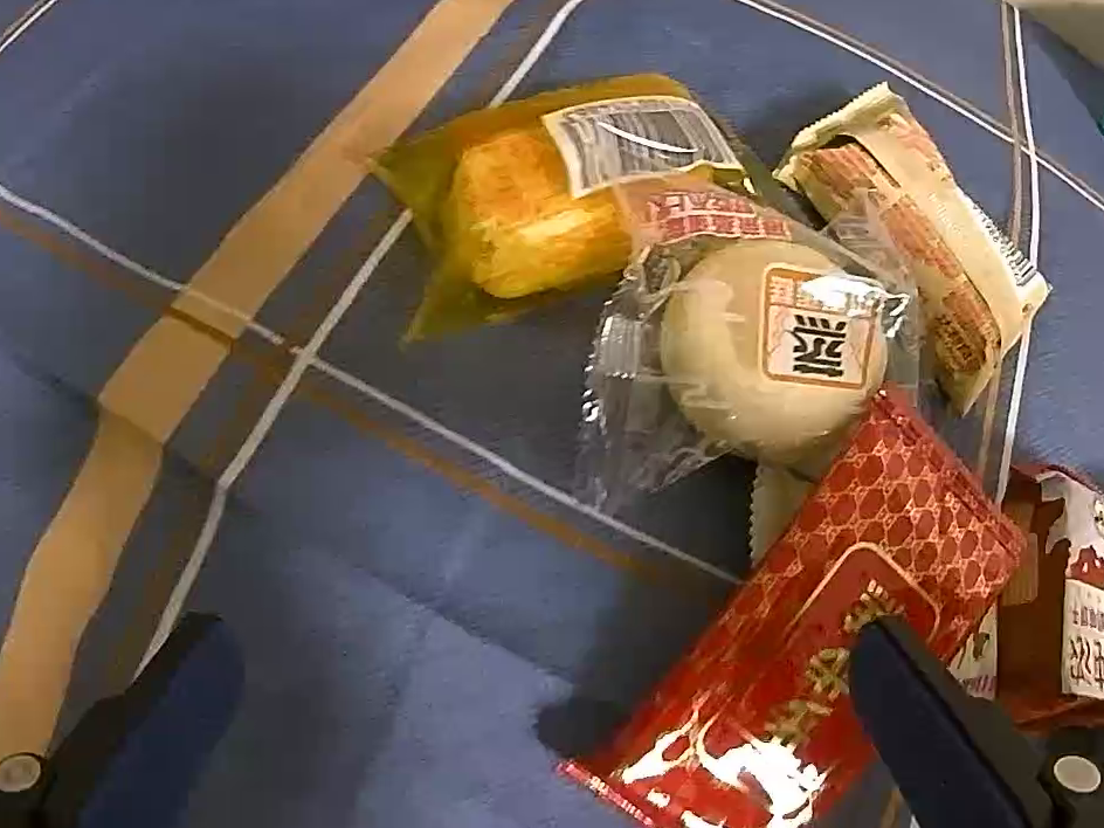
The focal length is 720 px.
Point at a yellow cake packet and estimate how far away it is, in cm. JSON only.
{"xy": [508, 190], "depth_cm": 16.2}
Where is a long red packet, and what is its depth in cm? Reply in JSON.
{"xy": [742, 744], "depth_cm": 13.8}
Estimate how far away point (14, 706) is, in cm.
14.0
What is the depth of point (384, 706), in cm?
15.4
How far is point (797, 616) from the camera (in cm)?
14.3
